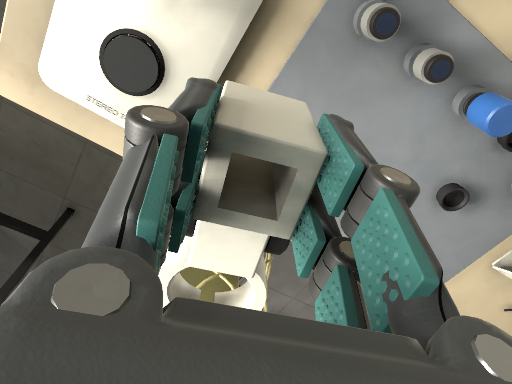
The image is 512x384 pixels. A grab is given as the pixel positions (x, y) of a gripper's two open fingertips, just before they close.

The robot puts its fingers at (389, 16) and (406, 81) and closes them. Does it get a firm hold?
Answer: No

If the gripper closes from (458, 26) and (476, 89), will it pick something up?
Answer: No

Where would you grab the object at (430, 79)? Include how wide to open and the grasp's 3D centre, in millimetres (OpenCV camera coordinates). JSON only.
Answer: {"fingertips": [[409, 86], [441, 36]], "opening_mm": 54, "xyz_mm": [180, -139, 345]}

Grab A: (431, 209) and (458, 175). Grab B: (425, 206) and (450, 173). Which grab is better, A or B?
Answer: A

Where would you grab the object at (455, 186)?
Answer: [[431, 207], [470, 181]]

